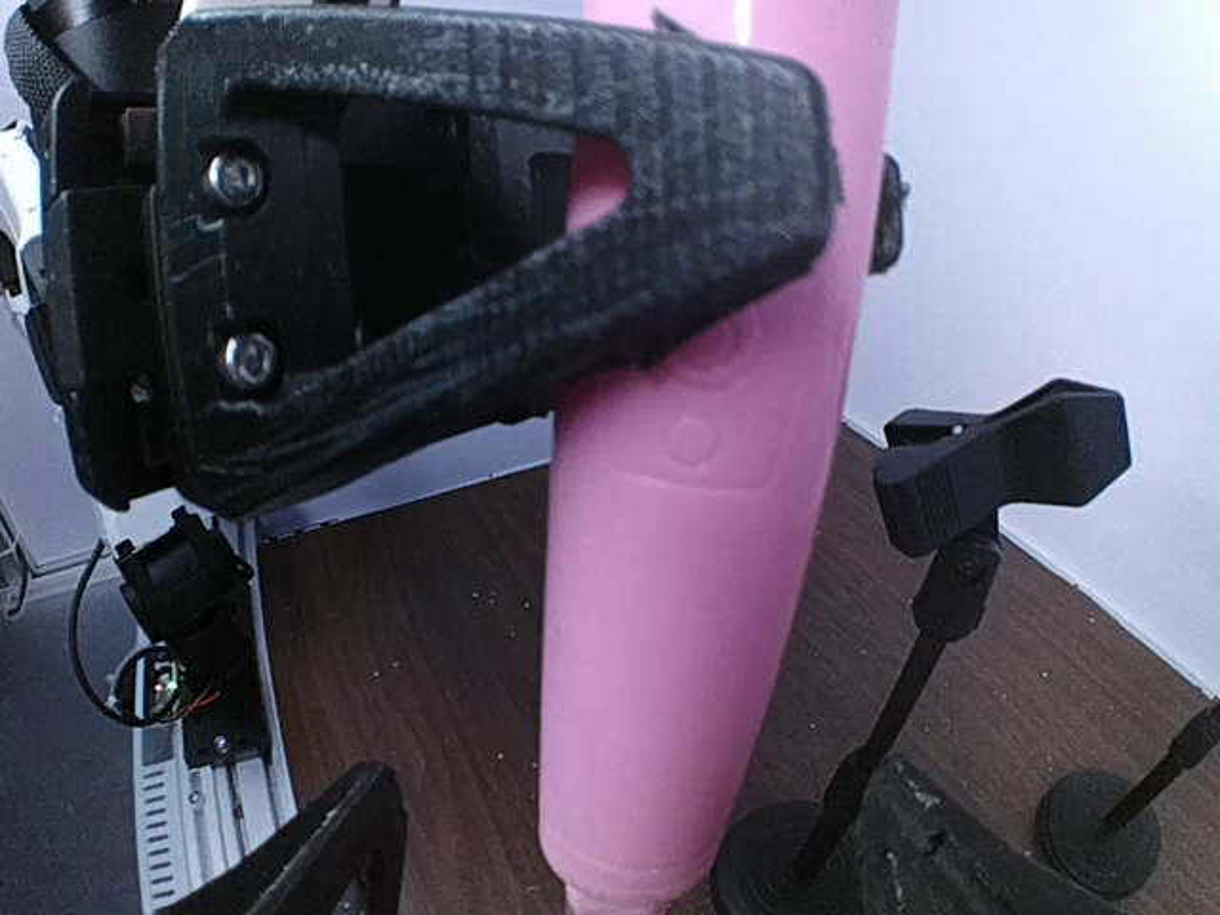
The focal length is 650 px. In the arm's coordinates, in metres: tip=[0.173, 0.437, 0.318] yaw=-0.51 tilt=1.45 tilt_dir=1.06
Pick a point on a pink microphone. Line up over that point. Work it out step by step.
Pink microphone: pixel (692, 462)
Spot straight below the gripper: (630, 799)
Offset right in the picture ~ 0.005 m
Offset up in the picture ~ 0.002 m
Picture right, in the arm's axes = (cos(yaw), sin(yaw)) = (cos(-0.51), sin(-0.51)) = (0.873, -0.488)
Picture up, in the arm's axes = (-sin(yaw), cos(yaw)) = (0.488, 0.873)
Move = offset right * picture right + offset up * picture up = 0.005 * (0.873, -0.488) + 0.002 * (0.488, 0.873) = (0.005, -0.001) m
New position = tip + move = (0.173, 0.437) + (0.005, -0.001) = (0.178, 0.436) m
Length of the move = sqrt(0.005**2 + (-0.001)**2) = 0.005 m
Lined up before moving (within 0.02 m)? 0.005 < 0.02, so yes
